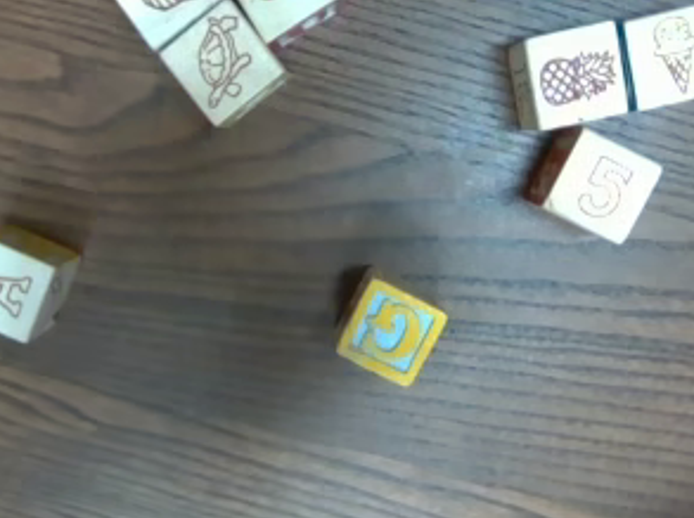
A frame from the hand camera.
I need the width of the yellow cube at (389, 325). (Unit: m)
~0.031 m
